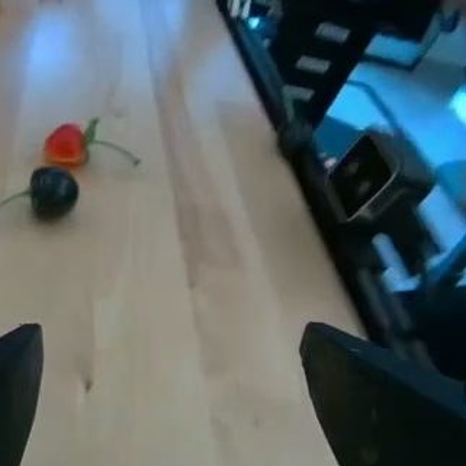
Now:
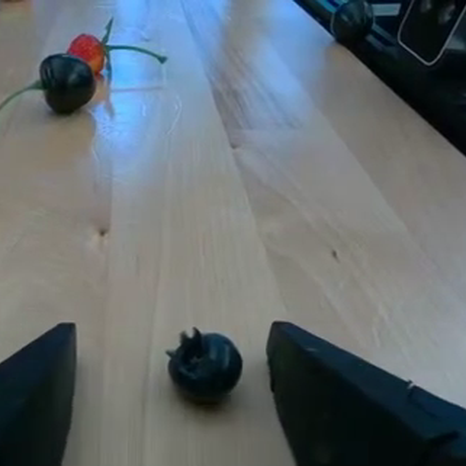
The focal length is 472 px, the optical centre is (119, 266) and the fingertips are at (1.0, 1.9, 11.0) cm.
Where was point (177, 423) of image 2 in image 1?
out of view
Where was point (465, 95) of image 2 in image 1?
[363, 251]
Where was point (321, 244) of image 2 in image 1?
[248, 411]
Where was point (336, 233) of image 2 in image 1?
[260, 400]
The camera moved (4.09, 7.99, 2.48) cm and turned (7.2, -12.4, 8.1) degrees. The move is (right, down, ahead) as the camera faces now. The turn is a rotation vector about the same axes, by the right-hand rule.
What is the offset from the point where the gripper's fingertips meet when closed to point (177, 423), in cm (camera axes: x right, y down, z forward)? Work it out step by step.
Same point in image 1: out of view, so can't triangulate
Estimated depth ≈ 10.2 cm
Right of the camera = (x − centre x) × depth / focal length = (177 − 119) × 10.2 / 472 = 1.3 cm
Down from the camera = (y − centre y) × depth / focal length = (423 − 266) × 10.2 / 472 = 3.4 cm
From the fingertips = (right, down, depth) − fingertips = (1.3, 3.4, 10.2) − (1.0, 1.9, 11.0) = (0.3, 1.5, -0.8) cm
Between the fingers? maybe
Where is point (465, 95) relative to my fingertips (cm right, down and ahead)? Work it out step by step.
Same point in image 1: (363, 251)
Lens distortion: small
Corrected for the turn = (363, 251) rotated by (-7.2, 12.4, -8.1) degrees = (510, 265)
Shift in y = 265 − 95 = 170 px
Pixels from centre = 265 − 266 = -1 px
Depth = (focal length × move down − pixels from centre × move ahead) / shift = (472 × 7.99 − (-1) × 2.48) / 170 = (3771.28 − (-2.48)) / 170 = 3773.76 / 170 = 22.2 cm
Right of the camera ≈ 16.5 cm
Down from the camera ≈ -8.2 cm
From the fingertips = (right, down, depth) − fingertips = (16.5, -8.2, 22.2) − (1.0, 1.9, 11.0) = (15.5, -10.1, 11.2) cm
Between the fingers? no
